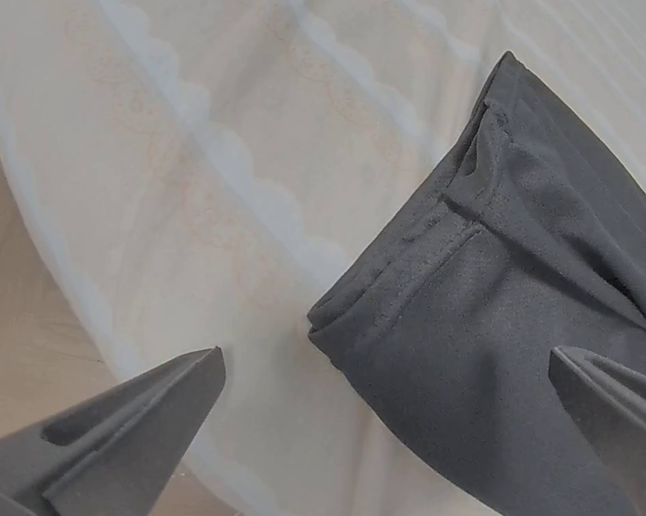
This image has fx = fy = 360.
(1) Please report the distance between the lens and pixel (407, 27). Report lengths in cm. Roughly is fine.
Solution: approximately 17 cm
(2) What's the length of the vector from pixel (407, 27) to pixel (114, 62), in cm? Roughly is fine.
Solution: approximately 16 cm
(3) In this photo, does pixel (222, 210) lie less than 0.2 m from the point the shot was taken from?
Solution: yes
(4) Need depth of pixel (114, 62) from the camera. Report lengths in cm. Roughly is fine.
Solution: approximately 13 cm
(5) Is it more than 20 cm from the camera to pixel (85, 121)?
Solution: no
